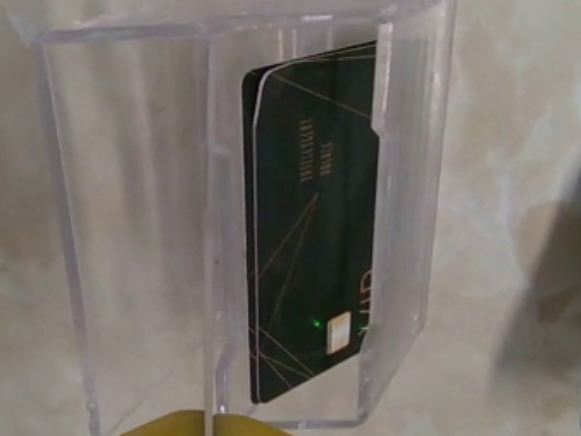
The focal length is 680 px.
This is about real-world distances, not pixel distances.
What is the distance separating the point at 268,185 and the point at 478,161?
72 millimetres

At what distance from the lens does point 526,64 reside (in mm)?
179

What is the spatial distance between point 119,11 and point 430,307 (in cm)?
12.6

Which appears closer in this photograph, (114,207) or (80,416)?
(114,207)

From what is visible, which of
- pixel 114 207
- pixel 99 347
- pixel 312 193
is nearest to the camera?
pixel 312 193

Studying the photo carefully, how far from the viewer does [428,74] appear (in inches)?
7.10

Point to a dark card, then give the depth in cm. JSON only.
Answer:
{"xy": [318, 231], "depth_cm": 16.0}

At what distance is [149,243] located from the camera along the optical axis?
8.31 inches

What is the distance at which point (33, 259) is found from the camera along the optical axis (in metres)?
0.219

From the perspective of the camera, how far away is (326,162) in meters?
0.155

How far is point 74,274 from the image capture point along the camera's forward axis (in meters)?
0.219

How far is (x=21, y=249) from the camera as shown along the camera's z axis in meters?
0.217

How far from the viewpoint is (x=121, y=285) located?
0.219 metres

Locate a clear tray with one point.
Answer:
(131, 214)

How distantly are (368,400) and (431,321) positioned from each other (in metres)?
0.034

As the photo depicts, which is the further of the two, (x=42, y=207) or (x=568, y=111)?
(x=42, y=207)

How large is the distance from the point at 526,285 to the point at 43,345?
0.525ft

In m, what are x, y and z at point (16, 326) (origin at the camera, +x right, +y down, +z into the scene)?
(-0.097, 0.039, 0.232)

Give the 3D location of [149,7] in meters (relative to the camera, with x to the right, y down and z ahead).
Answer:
(-0.038, -0.057, 0.179)
